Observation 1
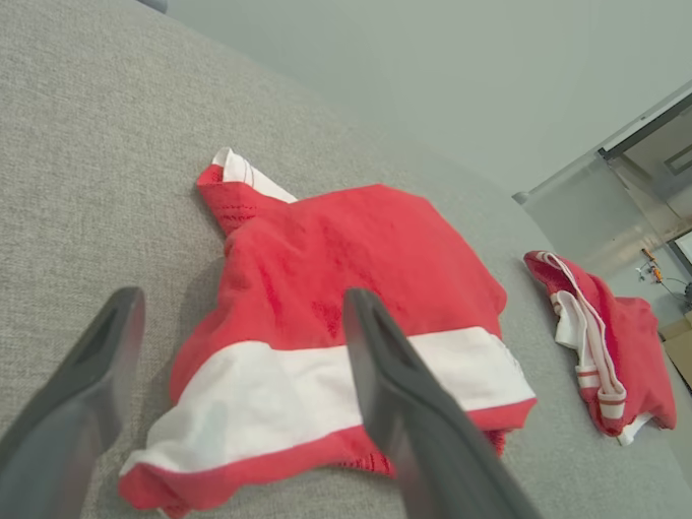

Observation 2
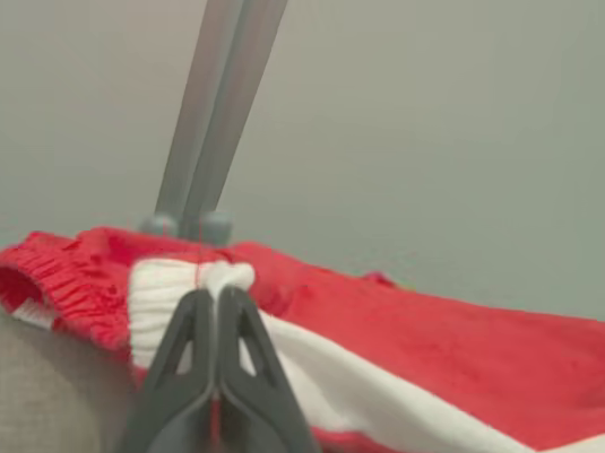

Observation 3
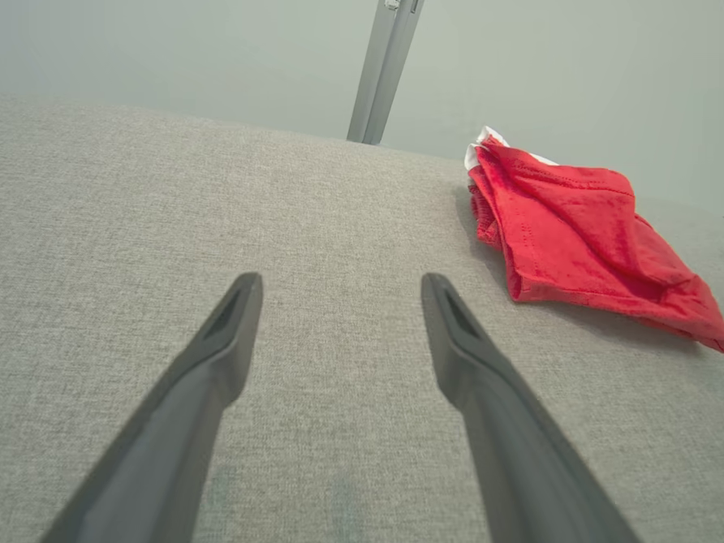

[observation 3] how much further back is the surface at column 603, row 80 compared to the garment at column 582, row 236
roughly 481 millimeters
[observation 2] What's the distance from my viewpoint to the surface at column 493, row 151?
roughly 666 millimeters
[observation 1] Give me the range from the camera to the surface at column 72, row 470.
roughly 64 millimeters
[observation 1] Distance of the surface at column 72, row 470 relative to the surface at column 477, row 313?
roughly 196 millimeters
